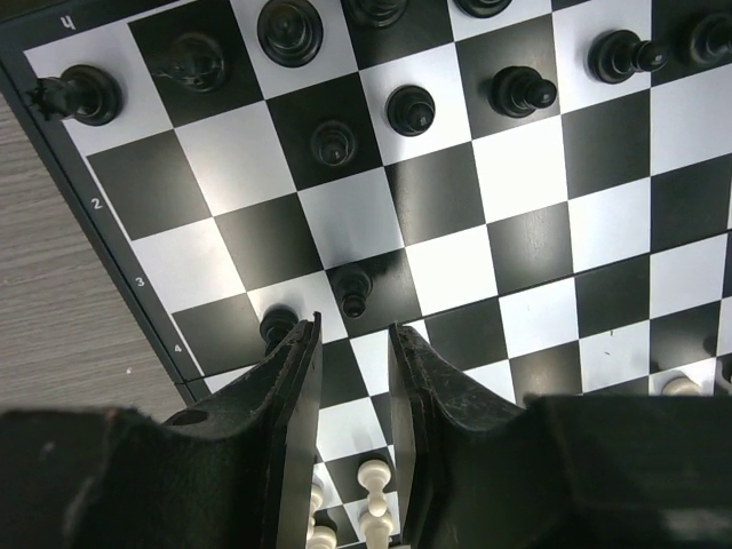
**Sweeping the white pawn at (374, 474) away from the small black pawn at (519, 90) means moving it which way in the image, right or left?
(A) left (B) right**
(A)

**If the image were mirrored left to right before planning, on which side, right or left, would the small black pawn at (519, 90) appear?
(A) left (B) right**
(A)

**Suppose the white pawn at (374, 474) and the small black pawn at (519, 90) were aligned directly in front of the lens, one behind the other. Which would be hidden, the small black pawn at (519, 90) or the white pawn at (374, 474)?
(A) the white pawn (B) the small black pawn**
(A)

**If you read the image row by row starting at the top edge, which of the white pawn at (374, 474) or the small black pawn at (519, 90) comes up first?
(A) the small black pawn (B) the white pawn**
(A)

